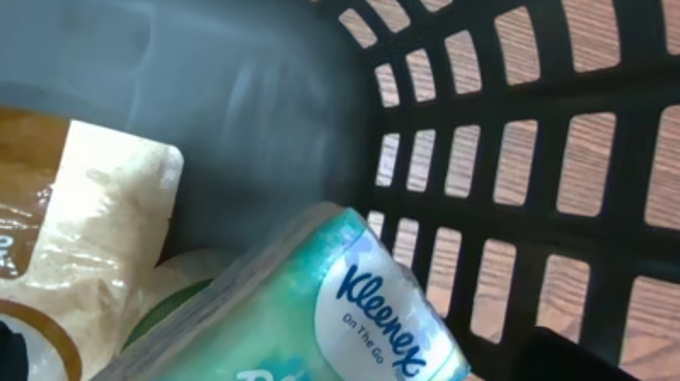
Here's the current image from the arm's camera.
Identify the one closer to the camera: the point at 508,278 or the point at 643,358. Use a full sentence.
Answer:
Comparing the point at 508,278 and the point at 643,358, the smaller distance from the camera belongs to the point at 508,278.
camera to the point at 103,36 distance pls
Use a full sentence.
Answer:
The point at 103,36 lies at roughly 19.8 cm from the camera.
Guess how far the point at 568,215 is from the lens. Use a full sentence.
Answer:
The point at 568,215 has a depth from the camera of 13.3 cm.
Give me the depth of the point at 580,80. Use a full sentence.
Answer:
Relative to the camera, the point at 580,80 sits at a depth of 13.1 cm.
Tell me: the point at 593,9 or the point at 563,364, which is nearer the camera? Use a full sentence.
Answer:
Measured from the camera, the closer of the point at 593,9 and the point at 563,364 is the point at 563,364.
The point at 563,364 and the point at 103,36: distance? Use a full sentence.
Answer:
A string stretched from the point at 563,364 to the point at 103,36 would measure 18.5 cm.
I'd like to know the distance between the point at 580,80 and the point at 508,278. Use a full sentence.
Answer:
Measured in 3D, the distance from the point at 580,80 to the point at 508,278 is 5.1 cm.
